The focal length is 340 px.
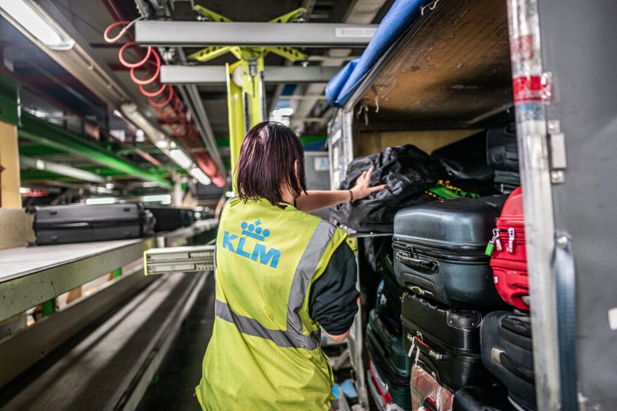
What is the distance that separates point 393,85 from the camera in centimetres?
222

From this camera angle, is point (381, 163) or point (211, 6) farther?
point (211, 6)

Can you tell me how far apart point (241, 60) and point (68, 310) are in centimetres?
322

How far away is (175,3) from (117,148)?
20.3 feet

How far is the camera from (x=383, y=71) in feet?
6.24

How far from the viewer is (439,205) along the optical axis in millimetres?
1493

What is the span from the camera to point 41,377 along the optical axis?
279cm

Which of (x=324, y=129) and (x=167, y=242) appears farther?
(x=324, y=129)

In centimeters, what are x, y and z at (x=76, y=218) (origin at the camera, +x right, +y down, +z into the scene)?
(-208, 12, 300)

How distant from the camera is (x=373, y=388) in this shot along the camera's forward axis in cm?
238

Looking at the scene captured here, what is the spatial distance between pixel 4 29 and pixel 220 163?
5.53m

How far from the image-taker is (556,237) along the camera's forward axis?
2.66 ft

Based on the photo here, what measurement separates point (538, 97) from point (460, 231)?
24.1 inches

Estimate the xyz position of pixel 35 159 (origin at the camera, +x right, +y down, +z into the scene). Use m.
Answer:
(-6.11, -1.04, 7.53)

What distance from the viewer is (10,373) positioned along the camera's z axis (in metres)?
2.65

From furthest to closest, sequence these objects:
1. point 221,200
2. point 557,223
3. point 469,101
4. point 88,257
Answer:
point 221,200 > point 469,101 > point 88,257 > point 557,223

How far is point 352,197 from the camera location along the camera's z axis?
202 centimetres

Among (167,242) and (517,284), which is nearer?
(517,284)

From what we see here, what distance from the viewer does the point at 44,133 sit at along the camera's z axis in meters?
5.07

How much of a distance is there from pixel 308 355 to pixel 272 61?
3991mm

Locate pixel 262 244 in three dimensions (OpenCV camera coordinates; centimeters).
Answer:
(-15, 13, 110)

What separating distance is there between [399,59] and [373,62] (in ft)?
0.61

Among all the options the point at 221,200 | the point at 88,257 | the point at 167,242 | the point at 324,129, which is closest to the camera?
the point at 88,257
